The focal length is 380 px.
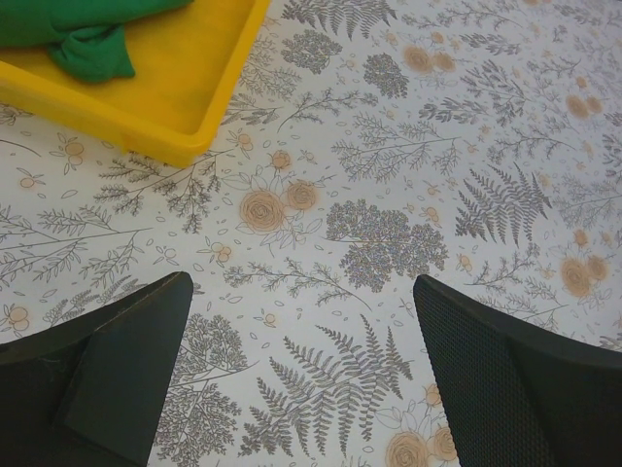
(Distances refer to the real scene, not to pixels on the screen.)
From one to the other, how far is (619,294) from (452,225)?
23.6 cm

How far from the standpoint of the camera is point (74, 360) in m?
0.076

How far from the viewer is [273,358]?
298 mm

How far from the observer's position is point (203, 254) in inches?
12.04

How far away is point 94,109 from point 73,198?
72 mm

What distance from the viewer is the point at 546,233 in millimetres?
436

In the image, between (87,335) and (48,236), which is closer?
(87,335)

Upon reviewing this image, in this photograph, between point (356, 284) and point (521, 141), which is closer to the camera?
point (356, 284)

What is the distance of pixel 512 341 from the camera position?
0.082 meters

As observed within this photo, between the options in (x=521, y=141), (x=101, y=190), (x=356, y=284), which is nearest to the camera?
(x=101, y=190)

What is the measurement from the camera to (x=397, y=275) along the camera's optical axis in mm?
356

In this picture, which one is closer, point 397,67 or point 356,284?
point 356,284

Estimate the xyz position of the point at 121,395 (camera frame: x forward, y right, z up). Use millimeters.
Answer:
(96, -46, -40)

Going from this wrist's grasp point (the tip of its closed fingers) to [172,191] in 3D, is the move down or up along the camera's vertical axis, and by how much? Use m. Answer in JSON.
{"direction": "up", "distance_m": 0.056}

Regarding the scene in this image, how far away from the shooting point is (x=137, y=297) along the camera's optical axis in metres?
0.115

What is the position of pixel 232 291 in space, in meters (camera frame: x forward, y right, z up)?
(0.304, -0.056, -0.043)

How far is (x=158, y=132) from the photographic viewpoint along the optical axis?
269mm

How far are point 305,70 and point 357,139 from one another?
0.301ft

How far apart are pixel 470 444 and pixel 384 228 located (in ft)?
0.912

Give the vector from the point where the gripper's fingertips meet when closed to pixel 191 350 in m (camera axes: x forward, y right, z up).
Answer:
(0.132, -0.081, -0.066)

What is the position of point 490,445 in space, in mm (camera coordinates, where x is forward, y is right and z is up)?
(89, 44, -49)

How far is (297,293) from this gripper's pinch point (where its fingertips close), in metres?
0.174

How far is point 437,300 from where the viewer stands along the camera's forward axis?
0.124 m

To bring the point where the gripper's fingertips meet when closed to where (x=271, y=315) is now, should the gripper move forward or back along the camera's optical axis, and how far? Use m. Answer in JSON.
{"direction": "forward", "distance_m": 0.158}

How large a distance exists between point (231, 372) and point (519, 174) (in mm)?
396

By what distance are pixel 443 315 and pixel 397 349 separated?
230 mm

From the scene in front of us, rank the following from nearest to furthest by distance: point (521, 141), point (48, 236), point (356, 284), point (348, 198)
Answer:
point (48, 236) → point (356, 284) → point (348, 198) → point (521, 141)
